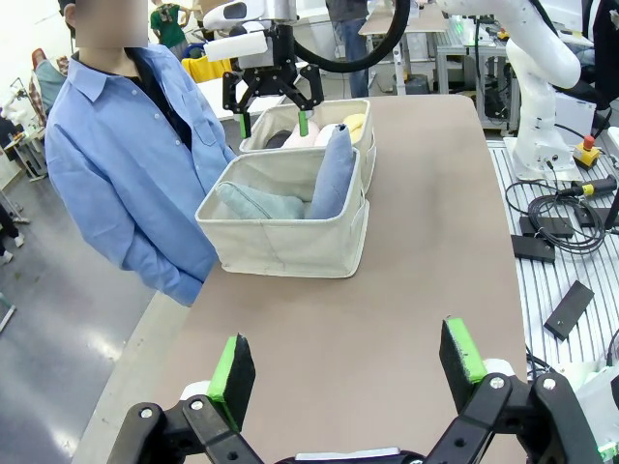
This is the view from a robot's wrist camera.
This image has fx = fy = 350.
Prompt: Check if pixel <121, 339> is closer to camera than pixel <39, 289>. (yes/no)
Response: Yes

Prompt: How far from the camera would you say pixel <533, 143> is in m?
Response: 0.86m

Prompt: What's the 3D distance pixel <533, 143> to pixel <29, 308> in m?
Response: 3.35m

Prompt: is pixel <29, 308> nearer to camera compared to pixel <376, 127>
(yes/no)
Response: No

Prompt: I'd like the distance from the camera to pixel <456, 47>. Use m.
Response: 2.06m

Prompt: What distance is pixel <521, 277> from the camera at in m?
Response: 0.69m

